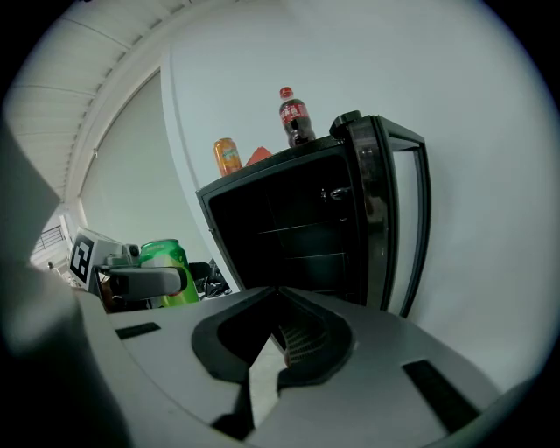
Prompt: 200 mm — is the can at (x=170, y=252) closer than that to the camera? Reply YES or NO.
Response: YES

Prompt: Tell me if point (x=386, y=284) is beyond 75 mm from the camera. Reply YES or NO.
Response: YES

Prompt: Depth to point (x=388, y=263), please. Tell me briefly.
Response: Roughly 169 mm.

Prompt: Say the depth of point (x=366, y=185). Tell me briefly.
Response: It's about 165 mm away.

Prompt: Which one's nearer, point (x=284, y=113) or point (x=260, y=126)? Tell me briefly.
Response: Point (x=284, y=113) is closest.

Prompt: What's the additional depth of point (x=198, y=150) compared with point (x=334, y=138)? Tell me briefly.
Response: 430 mm more distance.

